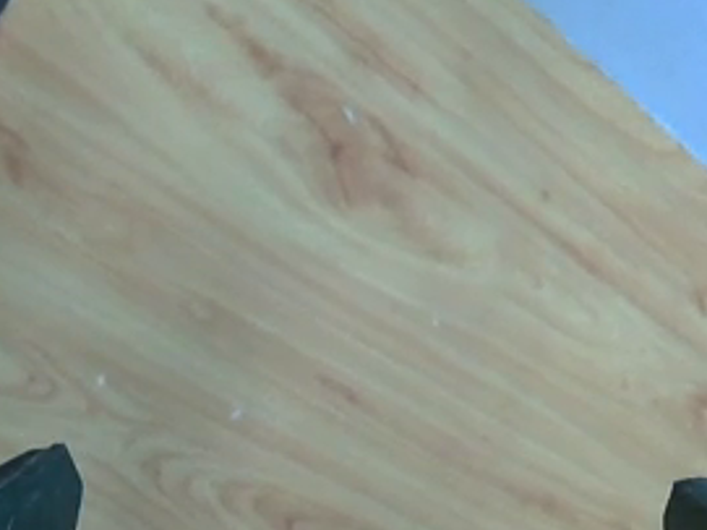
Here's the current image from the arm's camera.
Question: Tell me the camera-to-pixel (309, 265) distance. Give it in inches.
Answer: About 19.4 in from the camera.

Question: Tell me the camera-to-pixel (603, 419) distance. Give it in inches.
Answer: About 23.3 in from the camera.

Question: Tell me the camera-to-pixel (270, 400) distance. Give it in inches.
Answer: About 18.4 in from the camera.

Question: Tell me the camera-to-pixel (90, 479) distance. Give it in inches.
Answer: About 16.3 in from the camera.

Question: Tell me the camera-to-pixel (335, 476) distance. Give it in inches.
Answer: About 18.9 in from the camera.

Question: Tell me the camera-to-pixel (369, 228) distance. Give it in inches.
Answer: About 20.3 in from the camera.

